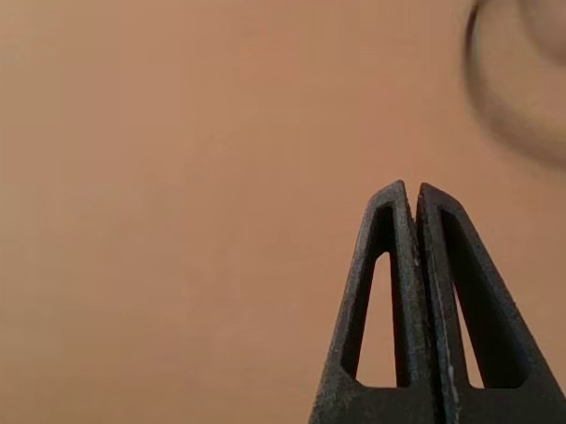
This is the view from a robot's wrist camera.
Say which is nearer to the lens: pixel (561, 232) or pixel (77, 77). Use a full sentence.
From the camera's viewpoint, the closer of pixel (561, 232) and pixel (77, 77) is pixel (561, 232).
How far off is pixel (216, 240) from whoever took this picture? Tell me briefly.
The range from the camera to pixel (216, 240) is 9.6 inches.
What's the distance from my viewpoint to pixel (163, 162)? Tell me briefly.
From the lens, pixel (163, 162) is about 10.3 inches away.
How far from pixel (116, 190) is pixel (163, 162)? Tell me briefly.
Pixel (163, 162) and pixel (116, 190) sit about 0.9 inches from each other.
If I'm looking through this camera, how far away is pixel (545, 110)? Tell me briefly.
By my estimate, pixel (545, 110) is 10.4 inches from the camera.
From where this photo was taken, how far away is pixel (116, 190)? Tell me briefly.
The scene depth at pixel (116, 190) is 10.1 inches.
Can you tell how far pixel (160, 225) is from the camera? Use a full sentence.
In this image, the depth of pixel (160, 225) is roughly 9.7 inches.
